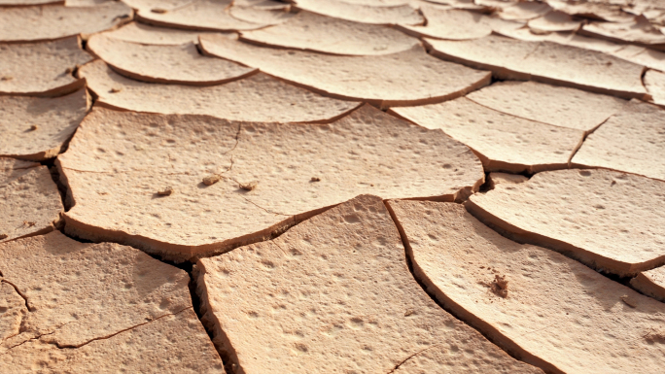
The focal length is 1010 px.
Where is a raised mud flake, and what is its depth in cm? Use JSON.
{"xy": [244, 158], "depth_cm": 63.9}
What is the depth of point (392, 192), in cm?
60.2
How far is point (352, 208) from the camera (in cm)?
58.4
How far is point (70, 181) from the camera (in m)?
0.608
